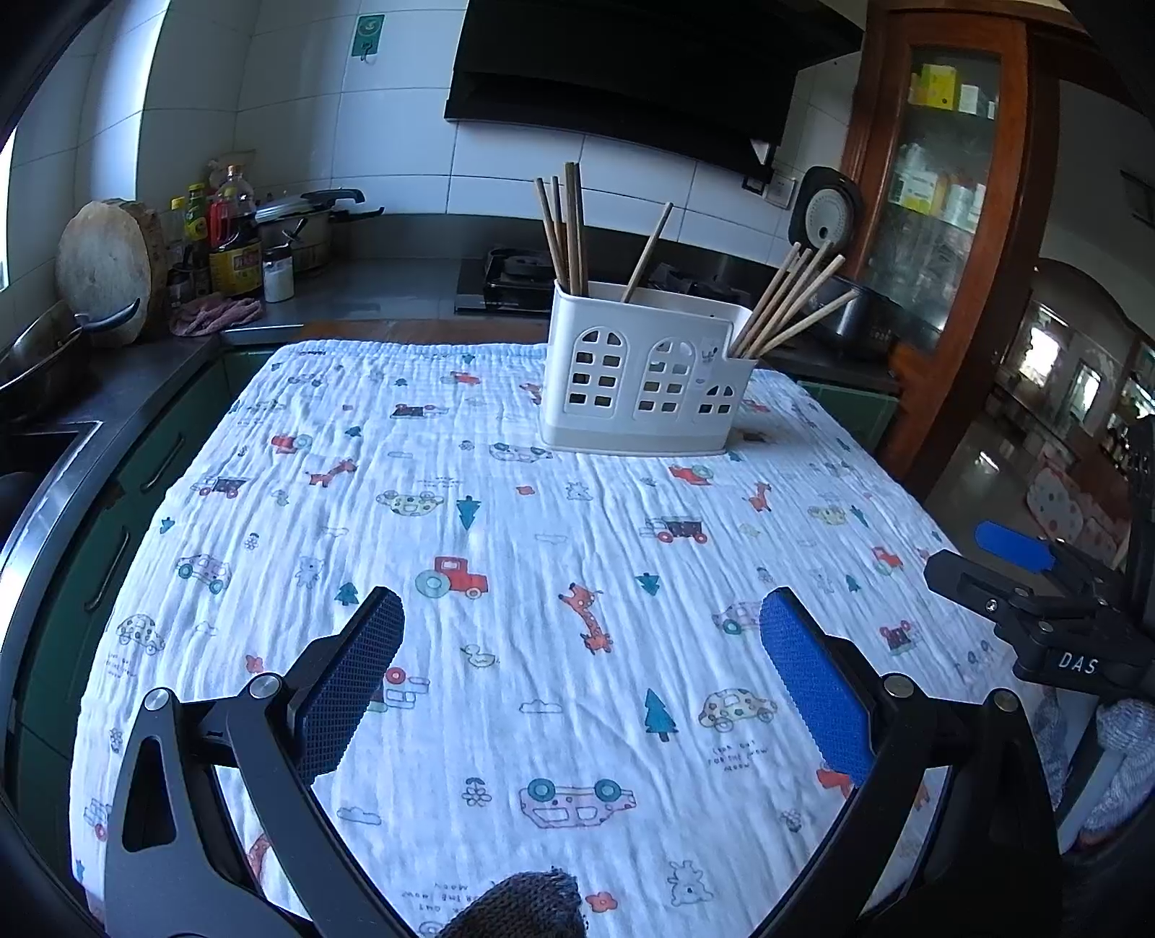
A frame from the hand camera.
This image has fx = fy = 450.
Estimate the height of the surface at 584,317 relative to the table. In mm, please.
Measured up from the table, the surface at 584,317 is at 125 mm.
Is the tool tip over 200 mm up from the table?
No.
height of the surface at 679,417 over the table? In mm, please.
The surface at 679,417 is 42 mm above the table.
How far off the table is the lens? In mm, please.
The camera is 229 mm above the table.
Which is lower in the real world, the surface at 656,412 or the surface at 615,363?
The one that's lower is the surface at 656,412.
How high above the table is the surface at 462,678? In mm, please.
Measured up from the table, the surface at 462,678 is at 0 mm.
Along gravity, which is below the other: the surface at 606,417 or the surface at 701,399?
Of the surface at 606,417 and the surface at 701,399, the surface at 606,417 is lower.
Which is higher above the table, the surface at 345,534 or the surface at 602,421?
Of the surface at 345,534 and the surface at 602,421, the surface at 602,421 is higher.
